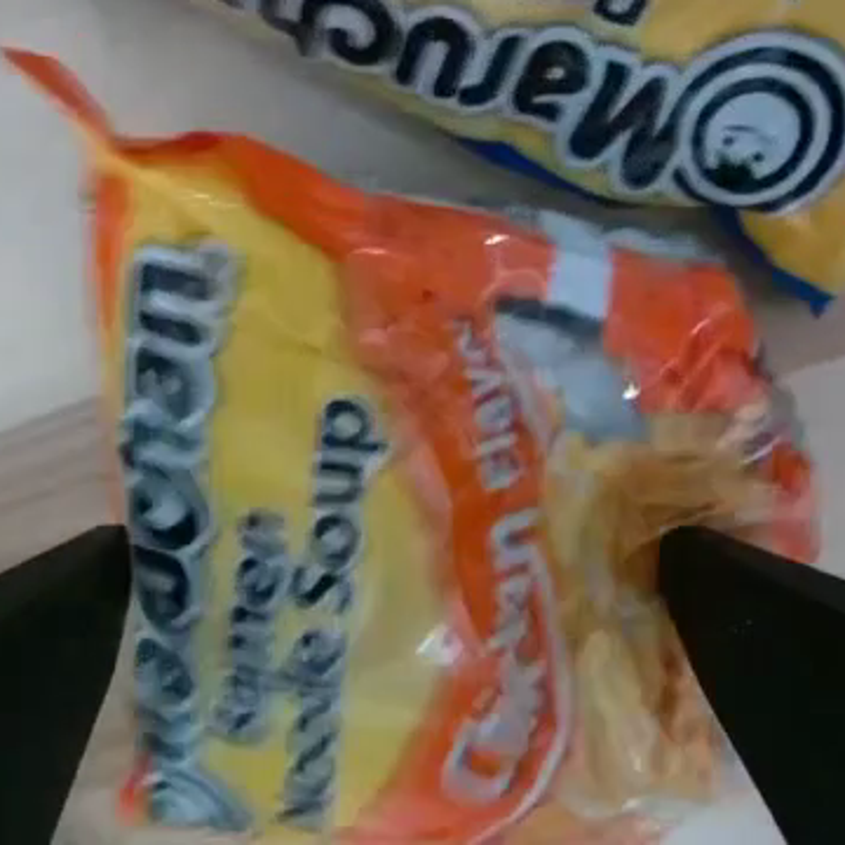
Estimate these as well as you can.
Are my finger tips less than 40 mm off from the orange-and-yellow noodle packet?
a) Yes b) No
a

